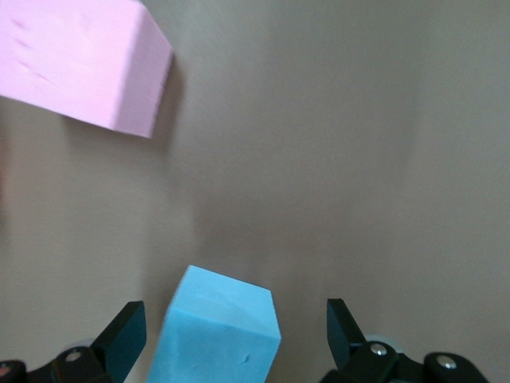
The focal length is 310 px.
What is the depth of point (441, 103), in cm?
20.9
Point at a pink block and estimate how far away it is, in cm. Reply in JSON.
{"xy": [88, 60], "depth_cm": 14.3}
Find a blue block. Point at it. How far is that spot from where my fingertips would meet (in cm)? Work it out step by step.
Where the fingertips would meet: pixel (236, 305), depth ~ 16.4 cm
Blue block: pixel (220, 337), depth ~ 15.7 cm
Forward = object depth - fingertip depth = 15.7 - 16.4 = -0.7 cm
Right of the fingertips ~ -0.8 cm
Down from the fingertips ~ 1.4 cm
Straight-line distance = sqrt(forward**2 + right**2 + down**2) = sqrt((-0.7)**2 + (-0.8)**2 + 1.4**2) = 1.8 cm
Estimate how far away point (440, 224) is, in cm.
22.0
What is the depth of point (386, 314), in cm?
22.7
